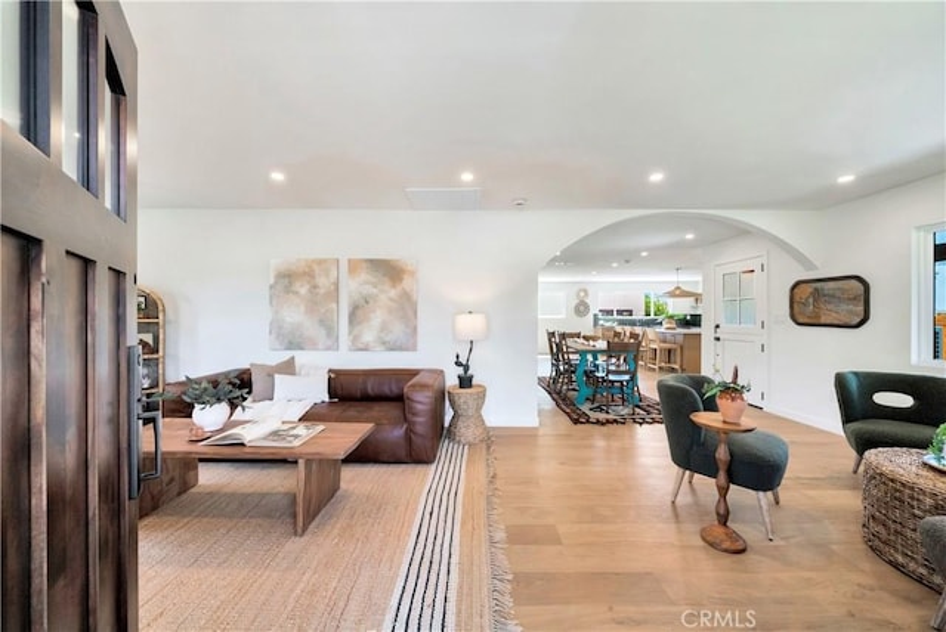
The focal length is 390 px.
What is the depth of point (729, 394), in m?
2.146
